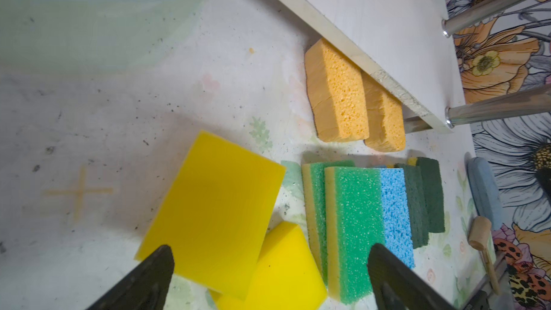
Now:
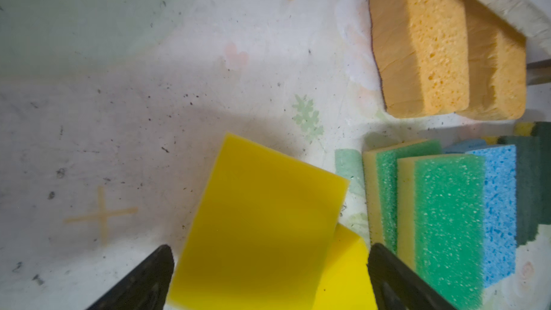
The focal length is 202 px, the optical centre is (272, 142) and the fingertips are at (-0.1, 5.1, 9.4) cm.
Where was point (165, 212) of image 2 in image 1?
[137, 194]
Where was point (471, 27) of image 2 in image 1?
[369, 89]
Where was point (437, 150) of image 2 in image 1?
[351, 165]
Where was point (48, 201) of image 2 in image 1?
[32, 173]
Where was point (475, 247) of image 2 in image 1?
[379, 236]
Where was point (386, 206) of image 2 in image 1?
[318, 204]
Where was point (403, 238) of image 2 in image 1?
[330, 228]
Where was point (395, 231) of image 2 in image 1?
[324, 223]
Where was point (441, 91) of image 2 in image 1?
[349, 124]
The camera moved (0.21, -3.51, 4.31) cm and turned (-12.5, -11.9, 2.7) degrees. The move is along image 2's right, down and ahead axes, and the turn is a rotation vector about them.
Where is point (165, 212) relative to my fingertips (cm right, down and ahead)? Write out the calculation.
Match in image 1: (137, 194)
Lens distortion: small
Without the rotation = (137, 194) rotated by (12.5, 11.9, -2.7) degrees = (195, 150)
Shift in y = 150 − 212 = -62 px
Pixels from centre = 150 − 142 = 8 px
Depth = (focal length × move down − pixels from centre × move ahead) ÷ shift = (202 × (-3.51) − 8 × 4.31) ÷ (-62) = (-709.02 − 34.48) ÷ (-62) = -743.5 ÷ (-62) = 12.0 cm
Right of the camera ≈ -6.3 cm
Down from the camera ≈ 3.9 cm
Offset = (right, down, depth) − fingertips = (-6.3, 3.9, 12.0) − (-0.1, 5.1, 9.4) = (-6.2, -1.2, 2.6) cm
Between the fingers? no
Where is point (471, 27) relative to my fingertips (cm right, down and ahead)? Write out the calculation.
Match in image 1: (369, 89)
Lens distortion: small
Without the rotation = (369, 89) rotated by (12.5, 11.9, -2.7) degrees = (436, 19)
Shift in x = 436 − 471 = -35 px
Pixels from centre = 436 − 272 = 164 px
Depth = (focal length × move right − pixels from centre × move ahead) ÷ shift = (202 × 0.21 − 164 × 4.31) ÷ (-35) = (42.42 − 706.84) ÷ (-35) = -664.42 ÷ (-35) = 19.0 cm
Right of the camera ≈ 18.8 cm
Down from the camera ≈ -10.1 cm
Offset = (right, down, depth) − fingertips = (18.8, -10.1, 19.0) − (-0.1, 5.1, 9.4) = (18.9, -15.2, 9.6) cm
Between the fingers? no
